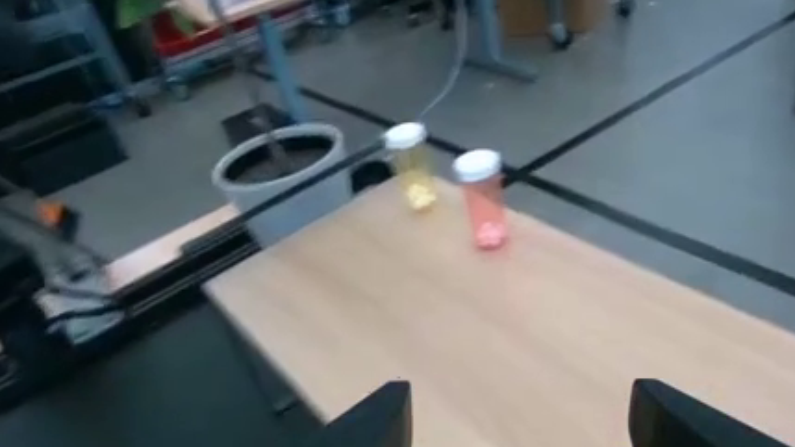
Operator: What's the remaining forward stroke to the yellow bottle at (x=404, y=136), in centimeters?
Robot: 34.0 centimeters
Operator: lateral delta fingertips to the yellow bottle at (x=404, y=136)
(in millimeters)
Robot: Left by 52 millimeters
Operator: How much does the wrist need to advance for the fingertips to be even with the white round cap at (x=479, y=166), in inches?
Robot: 11.0 inches
